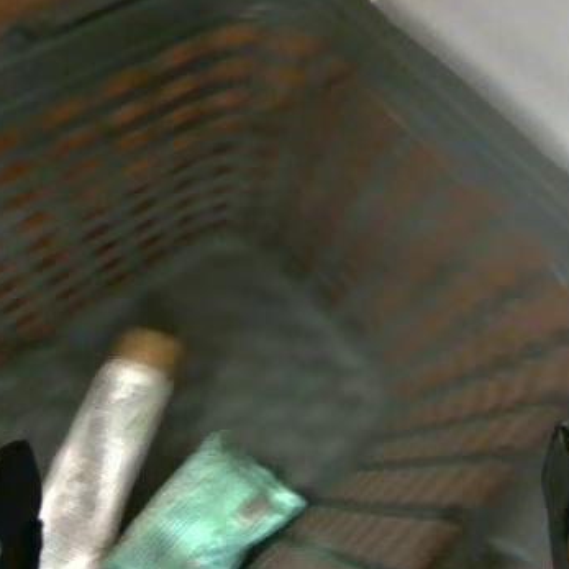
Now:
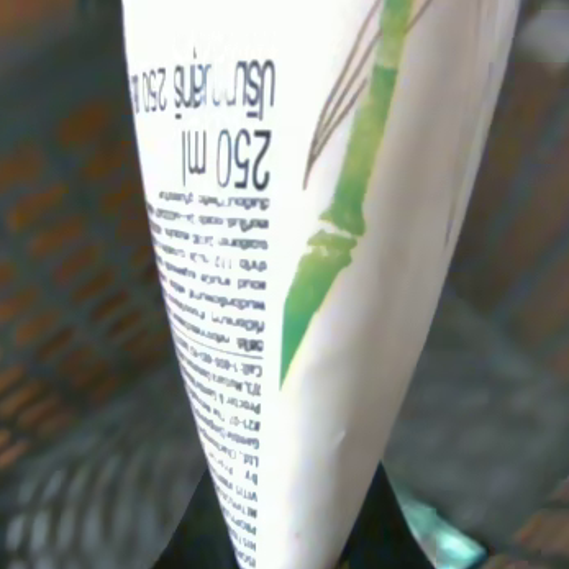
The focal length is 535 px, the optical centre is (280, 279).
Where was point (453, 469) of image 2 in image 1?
[293, 437]
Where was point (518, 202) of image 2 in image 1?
[352, 229]
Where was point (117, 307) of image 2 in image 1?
[9, 292]
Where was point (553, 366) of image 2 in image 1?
[376, 357]
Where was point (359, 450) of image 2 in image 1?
moved
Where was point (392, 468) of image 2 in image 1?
[244, 436]
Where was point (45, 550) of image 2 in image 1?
out of view
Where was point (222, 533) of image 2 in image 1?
moved
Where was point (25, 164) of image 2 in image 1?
out of view
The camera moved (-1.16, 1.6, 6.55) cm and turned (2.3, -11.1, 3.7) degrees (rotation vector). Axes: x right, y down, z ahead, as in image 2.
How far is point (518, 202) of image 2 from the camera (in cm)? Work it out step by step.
Match in image 1: (352, 229)
Lens distortion: small
With the camera's turn undone = (352, 229) rotated by (-2.3, 11.1, -3.7) degrees = (458, 241)
Parallax in x = 458 − 518 = -60 px
Pixels from centre = 458 − 280 = 178 px
Depth = (focal length × move right − pixels from centre × move ahead) ÷ parallax = (535 × (-1.16) − 178 × 6.55) ÷ (-60) = (-620.6 − 1165.9) ÷ (-60) = -1786.5 ÷ (-60) = 29.8 cm
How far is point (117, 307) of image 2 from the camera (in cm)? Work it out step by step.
Match in image 1: (9, 292)
Lens distortion: small
With the camera's turn undone = (9, 292) rotated by (-2.3, 11.1, -3.7) degrees = (130, 325)
Parallax in y = 325 − 307 = 18 px
Pixels from centre = 325 − 279 = 46 px
Depth = (focal length × move down − pixels from centre × move ahead) ÷ parallax = (535 × 1.6 − 46 × 6.55) ÷ 18 = (856 − 301.3) ÷ 18 = 554.7 ÷ 18 = 30.8 cm
